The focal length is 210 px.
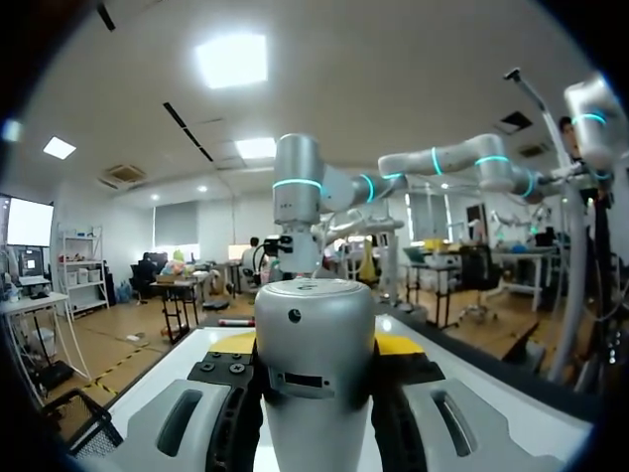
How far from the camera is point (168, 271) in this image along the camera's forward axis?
5.751 feet

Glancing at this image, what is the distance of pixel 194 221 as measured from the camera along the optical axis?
14.733ft

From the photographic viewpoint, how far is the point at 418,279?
258.2 cm

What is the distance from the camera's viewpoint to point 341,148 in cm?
335.4

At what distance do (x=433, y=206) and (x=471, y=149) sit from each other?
4.579 m

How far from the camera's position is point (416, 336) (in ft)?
1.377

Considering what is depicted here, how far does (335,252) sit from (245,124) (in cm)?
333.1

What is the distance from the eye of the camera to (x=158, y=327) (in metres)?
2.174

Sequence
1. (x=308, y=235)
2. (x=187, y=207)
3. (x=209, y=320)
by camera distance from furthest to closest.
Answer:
1. (x=187, y=207)
2. (x=209, y=320)
3. (x=308, y=235)

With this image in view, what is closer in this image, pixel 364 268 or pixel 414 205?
pixel 364 268

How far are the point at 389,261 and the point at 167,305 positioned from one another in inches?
160.64

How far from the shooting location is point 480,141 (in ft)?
1.471

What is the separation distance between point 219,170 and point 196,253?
2.091 m

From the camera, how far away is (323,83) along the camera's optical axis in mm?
1793

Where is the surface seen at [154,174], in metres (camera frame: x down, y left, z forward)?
(-1.230, 3.132, 3.103)

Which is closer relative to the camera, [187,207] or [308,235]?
[308,235]

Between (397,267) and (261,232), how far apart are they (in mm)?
3456

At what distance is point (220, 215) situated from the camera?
4659mm

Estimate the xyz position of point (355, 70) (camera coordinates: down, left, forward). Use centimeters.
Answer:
(-164.2, -38.8, 156.9)

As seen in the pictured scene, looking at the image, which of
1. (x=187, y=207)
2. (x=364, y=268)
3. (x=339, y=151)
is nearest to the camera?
(x=339, y=151)

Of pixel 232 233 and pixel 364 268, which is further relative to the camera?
pixel 232 233

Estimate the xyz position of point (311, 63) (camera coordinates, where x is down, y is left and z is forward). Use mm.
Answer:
(-1619, 46, 1476)

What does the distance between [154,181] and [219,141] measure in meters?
2.122
